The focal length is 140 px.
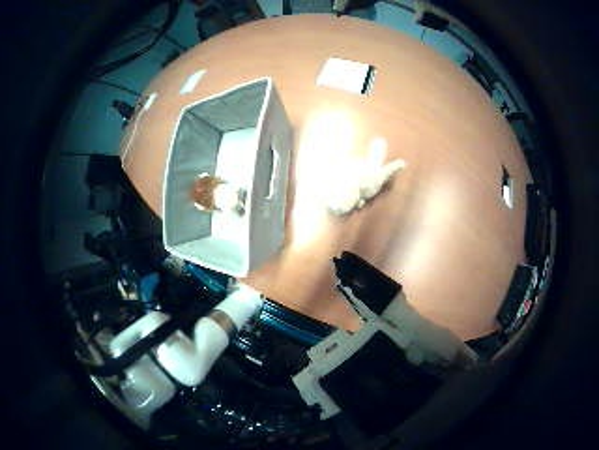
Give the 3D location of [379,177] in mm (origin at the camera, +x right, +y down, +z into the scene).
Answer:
(150, -80, 228)

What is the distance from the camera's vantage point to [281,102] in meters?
0.229

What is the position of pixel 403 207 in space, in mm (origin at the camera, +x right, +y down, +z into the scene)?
(255, -33, 284)

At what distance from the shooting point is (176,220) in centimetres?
27.3

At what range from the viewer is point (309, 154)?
328mm

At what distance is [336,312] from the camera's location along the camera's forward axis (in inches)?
13.05

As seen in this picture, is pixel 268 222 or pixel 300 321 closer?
pixel 268 222

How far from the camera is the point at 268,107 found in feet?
0.602

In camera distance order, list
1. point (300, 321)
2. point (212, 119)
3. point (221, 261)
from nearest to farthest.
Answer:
point (221, 261) < point (212, 119) < point (300, 321)

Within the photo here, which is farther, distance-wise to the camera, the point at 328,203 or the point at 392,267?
the point at 392,267

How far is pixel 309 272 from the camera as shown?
34.3cm

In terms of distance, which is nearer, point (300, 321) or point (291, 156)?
point (291, 156)

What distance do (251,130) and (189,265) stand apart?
0.588 m

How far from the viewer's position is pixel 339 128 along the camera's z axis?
0.308 metres

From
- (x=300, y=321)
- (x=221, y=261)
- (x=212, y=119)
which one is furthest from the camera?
(x=300, y=321)

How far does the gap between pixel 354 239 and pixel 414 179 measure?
217 millimetres

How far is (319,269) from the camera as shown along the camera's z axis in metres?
0.337

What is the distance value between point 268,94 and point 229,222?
325 millimetres

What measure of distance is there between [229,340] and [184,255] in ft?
0.798

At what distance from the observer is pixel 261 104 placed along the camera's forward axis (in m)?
0.237

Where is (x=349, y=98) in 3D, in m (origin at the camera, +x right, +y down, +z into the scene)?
(0.145, -0.341, 0.294)

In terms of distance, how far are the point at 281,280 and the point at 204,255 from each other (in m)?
0.205

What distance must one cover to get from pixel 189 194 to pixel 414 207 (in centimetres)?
56.5
